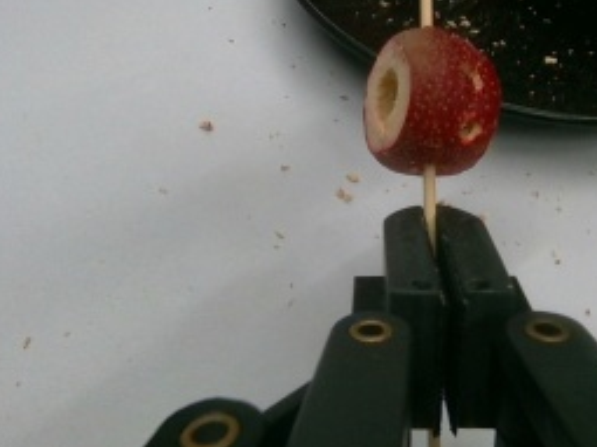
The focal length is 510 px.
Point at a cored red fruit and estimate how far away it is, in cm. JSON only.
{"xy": [431, 104], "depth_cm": 8.0}
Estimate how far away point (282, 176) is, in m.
0.165
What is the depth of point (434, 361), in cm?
7.7
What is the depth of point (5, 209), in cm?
14.8
